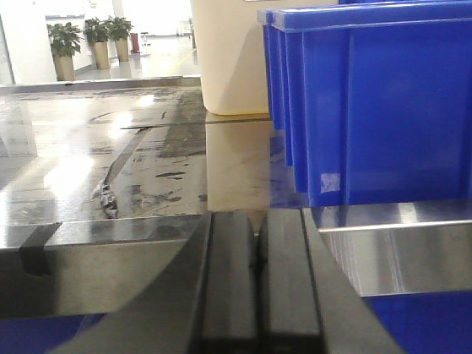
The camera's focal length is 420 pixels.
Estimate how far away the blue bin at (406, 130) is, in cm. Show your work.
True size ≈ 15.7 cm
Endpoints: (399, 3), (410, 200)
Size in pixels = √((410 - 399)² + (200 - 3)²) = 197 px
Depth = focal length · true size / size in pixels = 420 · 15.7 / 197 = 33.5 cm
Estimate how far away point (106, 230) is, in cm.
31.1
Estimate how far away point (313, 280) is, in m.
0.084
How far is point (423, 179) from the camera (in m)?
0.337
